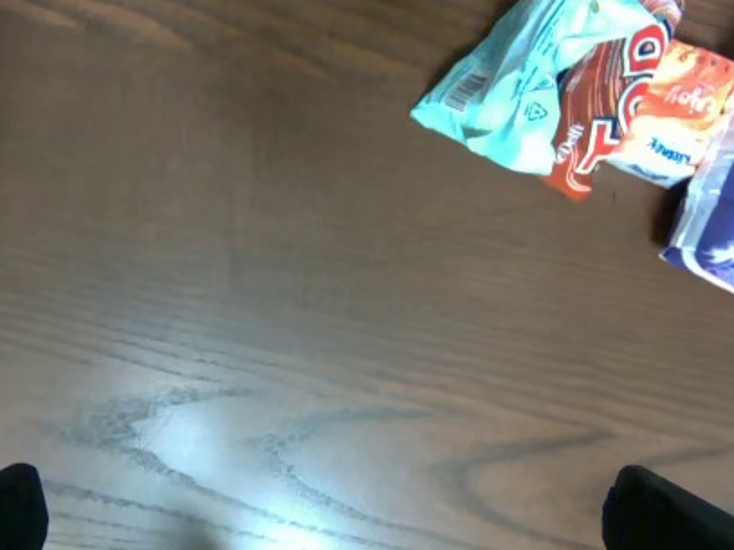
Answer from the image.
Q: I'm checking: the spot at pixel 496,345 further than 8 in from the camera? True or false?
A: True
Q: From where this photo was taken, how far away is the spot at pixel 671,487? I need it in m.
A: Somewhere near 0.084 m.
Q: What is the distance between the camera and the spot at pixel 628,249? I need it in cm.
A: The camera is 37.0 cm from the spot at pixel 628,249.
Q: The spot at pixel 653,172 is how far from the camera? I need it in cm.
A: Roughly 34.8 cm.
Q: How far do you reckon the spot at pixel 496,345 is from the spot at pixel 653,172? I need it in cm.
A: About 13.3 cm apart.
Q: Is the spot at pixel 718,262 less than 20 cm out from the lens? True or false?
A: False
